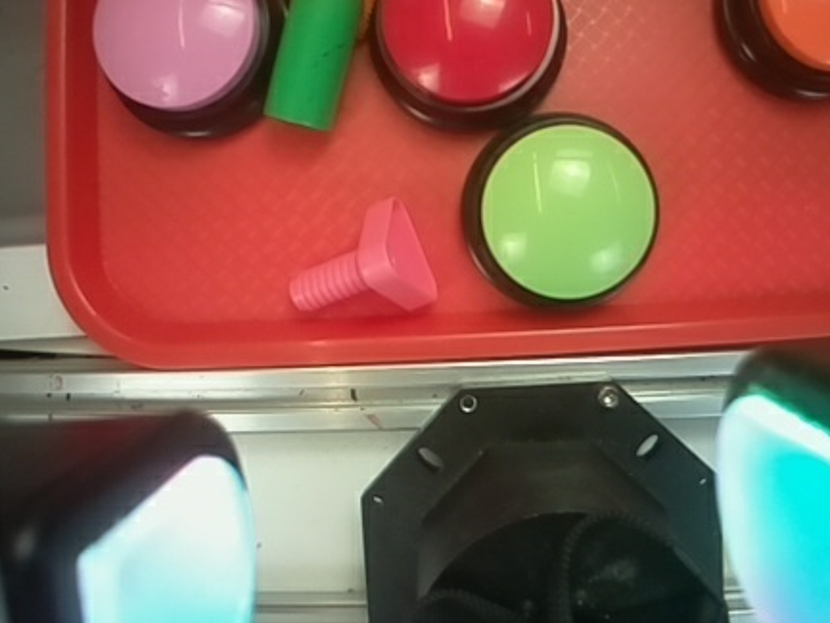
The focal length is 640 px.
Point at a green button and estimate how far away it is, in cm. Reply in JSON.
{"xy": [566, 211], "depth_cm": 25.9}
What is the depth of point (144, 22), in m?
0.252
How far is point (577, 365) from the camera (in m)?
0.280
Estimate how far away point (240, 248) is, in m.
0.285
